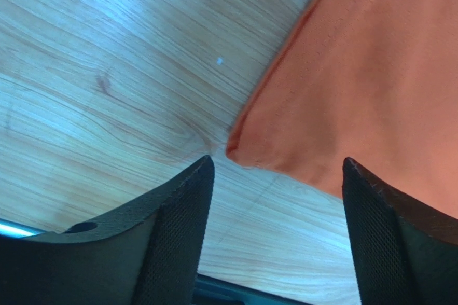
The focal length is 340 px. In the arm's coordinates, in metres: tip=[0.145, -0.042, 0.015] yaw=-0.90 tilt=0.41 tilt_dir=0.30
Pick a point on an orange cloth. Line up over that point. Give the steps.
Orange cloth: pixel (434, 80)
Going straight down, the gripper lands at: (273, 149)
Offset right in the image ≈ 0.074 m
Offset up in the image ≈ 0.032 m
Image right, in the arm's axes = (cos(yaw), sin(yaw)) = (cos(-0.90), sin(-0.90)) = (0.622, -0.783)
Image up, in the arm's axes = (-sin(yaw), cos(yaw)) = (0.783, 0.622)
Move = offset right * image right + offset up * image up = 0.074 * (0.622, -0.783) + 0.032 * (0.783, 0.622) = (0.071, -0.038) m
Goal = tip + move = (0.145, -0.042) + (0.071, -0.038) = (0.216, -0.080) m
Length of the move = sqrt(0.071^2 + (-0.038)^2) = 0.081 m
Lined up before moving (within 0.02 m)? 0.081 >= 0.02, so no
